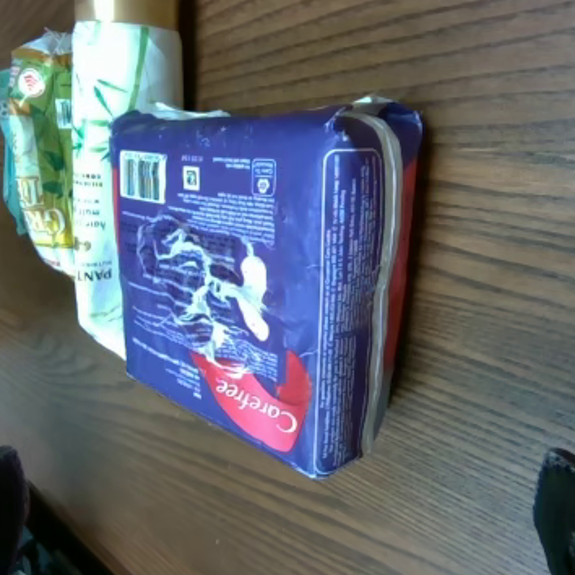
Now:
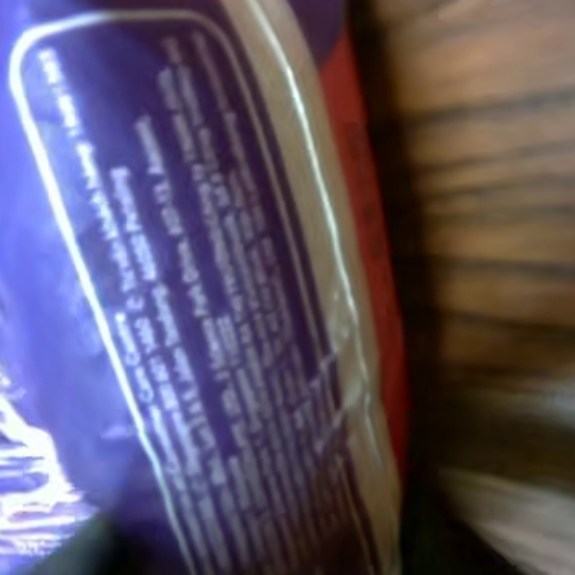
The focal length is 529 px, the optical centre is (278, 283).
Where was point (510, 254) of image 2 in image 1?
[460, 247]
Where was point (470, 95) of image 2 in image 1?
[463, 181]
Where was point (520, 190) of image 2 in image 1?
[471, 223]
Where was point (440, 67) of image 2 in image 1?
[455, 168]
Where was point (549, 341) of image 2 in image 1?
[465, 286]
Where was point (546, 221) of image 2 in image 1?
[476, 237]
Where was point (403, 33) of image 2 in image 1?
[446, 149]
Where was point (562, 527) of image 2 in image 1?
[448, 373]
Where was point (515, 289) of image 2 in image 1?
[458, 262]
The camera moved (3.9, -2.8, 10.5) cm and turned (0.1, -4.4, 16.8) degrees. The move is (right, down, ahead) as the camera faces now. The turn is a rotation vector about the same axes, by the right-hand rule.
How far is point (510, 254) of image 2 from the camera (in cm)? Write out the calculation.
In image 1: (460, 247)
Lens distortion: small
With the camera's turn undone = (460, 247) rotated by (-0.1, 4.4, -16.8) degrees = (487, 188)
Disparity in y = 188 − 254 = -66 px
Pixels from centre = 188 − 283 = -95 px
Depth = (focal length × move down − pixels from centre × move ahead) / disparity = (529 × (-2.8) − (-95) × 10.5) / (-66) = (-1481.2 − (-997.5)) / (-66) = -483.7 / (-66) = 7.3 cm
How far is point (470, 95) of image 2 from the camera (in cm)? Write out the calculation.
In image 1: (463, 181)
Lens distortion: small
With the camera's turn undone = (463, 181) rotated by (-0.1, 4.4, -16.8) degrees = (470, 123)
Disparity in y = 123 − 95 = 28 px
Pixels from centre = 123 − 283 = -160 px
Depth = (focal length × move down − pixels from centre × move ahead) / disparity = (529 × (-2.8) − (-160) × 10.5) / 28 = (-1481.2 − (-1680)) / 28 = 198.8 / 28 = 7.1 cm
